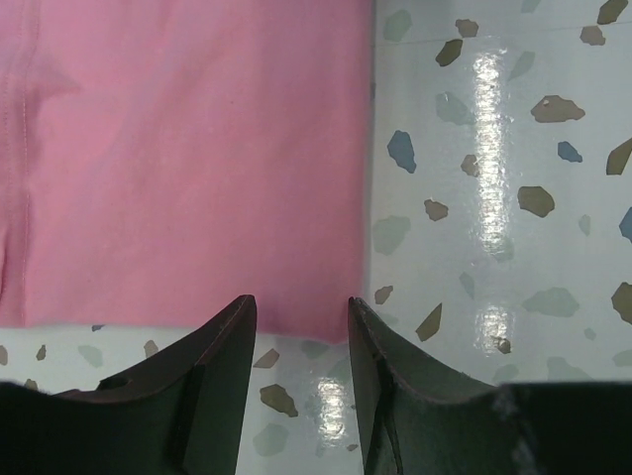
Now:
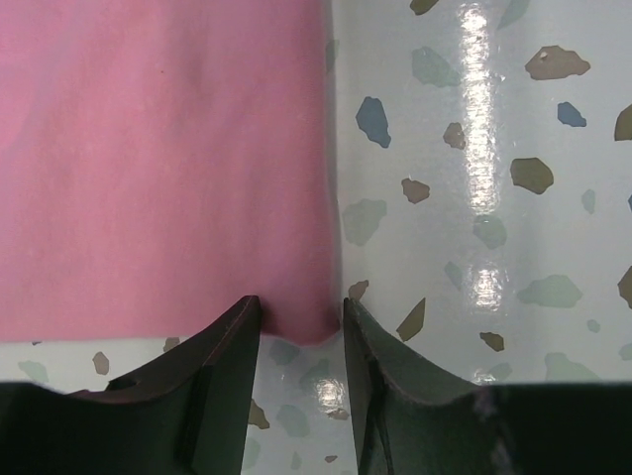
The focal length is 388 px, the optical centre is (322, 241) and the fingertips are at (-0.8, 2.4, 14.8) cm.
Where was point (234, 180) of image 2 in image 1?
[281, 195]
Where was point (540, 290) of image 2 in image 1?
[543, 300]
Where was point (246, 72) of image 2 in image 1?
[299, 106]
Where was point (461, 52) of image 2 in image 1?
[477, 97]
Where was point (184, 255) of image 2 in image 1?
[234, 257]
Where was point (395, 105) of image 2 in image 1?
[421, 138]
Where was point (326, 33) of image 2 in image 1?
[369, 78]
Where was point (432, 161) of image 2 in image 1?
[451, 185]
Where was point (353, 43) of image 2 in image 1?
[388, 86]
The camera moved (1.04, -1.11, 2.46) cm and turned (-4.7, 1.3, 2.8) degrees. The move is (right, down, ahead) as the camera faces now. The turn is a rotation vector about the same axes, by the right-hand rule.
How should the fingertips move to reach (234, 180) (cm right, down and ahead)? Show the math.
Same point in image 1: (281, 195)
Lens distortion: small
With the camera's turn undone = (281, 195) rotated by (4.7, -1.3, -2.8) degrees = (268, 164)
Parallax in x = 268 − 234 = 34 px
Pixels from centre = 268 − 322 = -54 px
Depth = (focal length × move right − pixels from centre × move ahead) ÷ parallax = (388 × 1.04 − (-54) × 2.46) ÷ 34 = (403.52 − (-132.84)) ÷ 34 = 536.36 ÷ 34 = 15.8 cm
Right of the camera = (x − centre x) × depth ÷ focal length = (234 − 322) × 15.8 ÷ 388 = -3.6 cm
Down from the camera = (y − centre y) × depth ÷ focal length = (180 − 241) × 15.8 ÷ 388 = -2.5 cm
From the fingertips = (right, down, depth) − fingertips = (-3.6, -2.5, 15.8) − (-0.8, 2.4, 14.8) = (-2.8, -4.9, 1.0) cm
Is that point where the fingertips would close? no
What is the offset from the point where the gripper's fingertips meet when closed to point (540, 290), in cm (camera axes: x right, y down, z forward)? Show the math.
Same point in image 1: (543, 300)
Lens distortion: small
With the camera's turn undone = (543, 300) rotated by (4.7, -1.3, -2.8) degrees = (532, 257)
Parallax in y = 257 − 290 = -33 px
Pixels from centre = 257 − 241 = 16 px
Depth = (focal length × move down − pixels from centre × move ahead) ÷ parallax = (388 × (-1.11) − 16 × 2.46) ÷ (-33) = (-430.68 − 39.36) ÷ (-33) = -470.04 ÷ (-33) = 14.2 cm
Right of the camera = (x − centre x) × depth ÷ focal length = (540 − 322) × 14.2 ÷ 388 = 8.0 cm
Down from the camera = (y − centre y) × depth ÷ focal length = (290 − 241) × 14.2 ÷ 388 = 1.8 cm
From the fingertips = (right, down, depth) − fingertips = (8.0, 1.8, 14.2) − (-0.8, 2.4, 14.8) = (8.8, -0.6, -0.6) cm
Is that point where the fingertips would close? no
